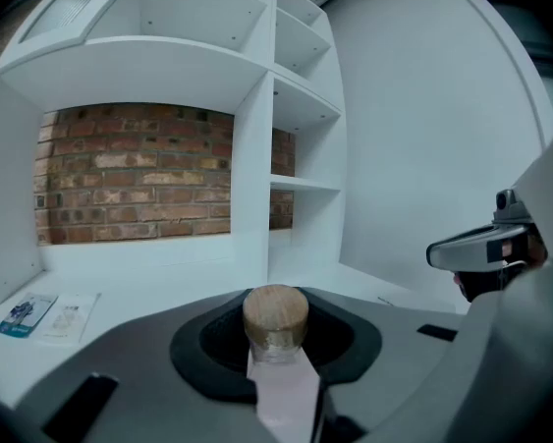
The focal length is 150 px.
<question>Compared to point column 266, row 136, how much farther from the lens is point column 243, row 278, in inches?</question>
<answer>3.6 in</answer>
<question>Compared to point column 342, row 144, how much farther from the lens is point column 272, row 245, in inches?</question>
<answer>6.9 in</answer>
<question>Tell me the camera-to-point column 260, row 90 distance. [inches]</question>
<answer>10.8 in</answer>
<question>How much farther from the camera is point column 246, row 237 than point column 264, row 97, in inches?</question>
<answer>4.3 in</answer>
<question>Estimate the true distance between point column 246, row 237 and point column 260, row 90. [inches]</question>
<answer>14.1 in</answer>
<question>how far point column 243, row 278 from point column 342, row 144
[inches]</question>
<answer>19.3 in</answer>
